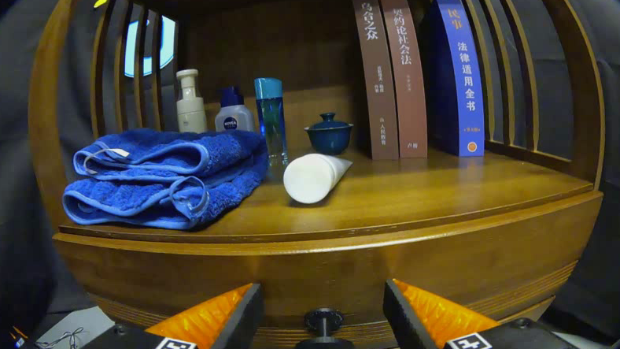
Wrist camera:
Give your best guess for how wide the white tube is. Report lengths in mm. Format: JSON Answer: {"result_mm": 35}
the white tube vs the brown wooden drawer, which is further away
Format: JSON Answer: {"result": "white tube"}
